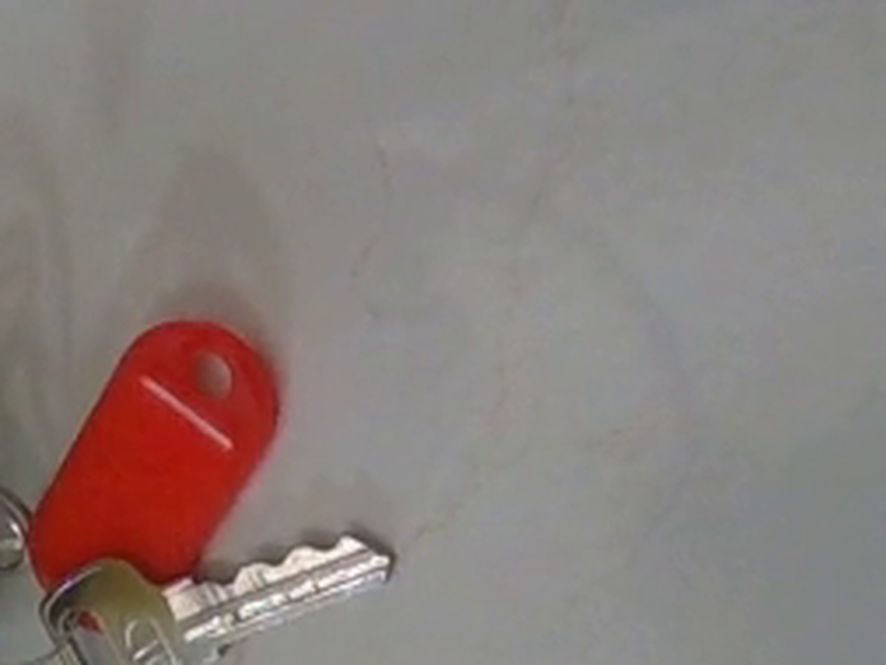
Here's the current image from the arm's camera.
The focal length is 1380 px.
If this photo were mirrored left to right, would the metal key at pixel (x=141, y=645) end up on the left half?
Answer:
no
Taking max over x of the image's centre point and the metal key at pixel (x=141, y=645), which would be picked, the object or the centre?
Answer:
the centre
If you read the photo like a line of Hebrew text, does the red tag at pixel (x=173, y=439) come after or before the middle?
Answer:
after
